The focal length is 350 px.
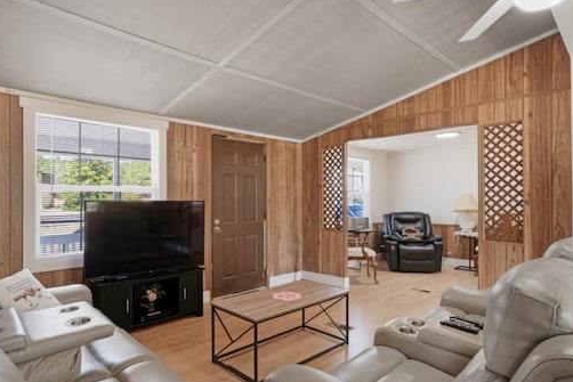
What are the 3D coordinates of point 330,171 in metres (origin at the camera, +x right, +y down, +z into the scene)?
(0.66, -0.29, 5.30)

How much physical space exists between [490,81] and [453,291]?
8.52 ft

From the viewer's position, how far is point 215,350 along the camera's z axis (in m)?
2.84

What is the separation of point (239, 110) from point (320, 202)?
6.51 ft

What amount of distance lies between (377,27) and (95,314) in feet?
9.68

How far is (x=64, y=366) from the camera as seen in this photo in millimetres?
1446

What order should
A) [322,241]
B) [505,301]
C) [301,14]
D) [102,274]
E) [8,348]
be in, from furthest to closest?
[322,241] > [102,274] > [301,14] > [8,348] > [505,301]

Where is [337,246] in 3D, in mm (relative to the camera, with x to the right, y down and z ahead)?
(750, 839, 5137)

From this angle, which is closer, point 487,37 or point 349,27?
point 349,27

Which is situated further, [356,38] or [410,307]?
[410,307]

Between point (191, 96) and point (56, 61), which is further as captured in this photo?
point (191, 96)

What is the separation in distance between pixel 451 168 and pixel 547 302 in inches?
272

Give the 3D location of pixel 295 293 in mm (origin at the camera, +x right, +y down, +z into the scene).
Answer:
(72, 898, 2981)

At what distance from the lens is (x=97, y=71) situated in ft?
9.58

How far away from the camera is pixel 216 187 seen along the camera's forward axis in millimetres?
4474

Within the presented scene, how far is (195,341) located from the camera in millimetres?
3087

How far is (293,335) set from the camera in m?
3.20

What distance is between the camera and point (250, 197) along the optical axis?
4878 mm

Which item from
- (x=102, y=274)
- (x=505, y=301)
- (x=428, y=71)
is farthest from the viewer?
(x=428, y=71)

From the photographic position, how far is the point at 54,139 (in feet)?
10.8

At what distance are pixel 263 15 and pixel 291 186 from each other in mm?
3117

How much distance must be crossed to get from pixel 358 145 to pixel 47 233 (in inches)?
224

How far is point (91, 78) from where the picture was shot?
2.99m
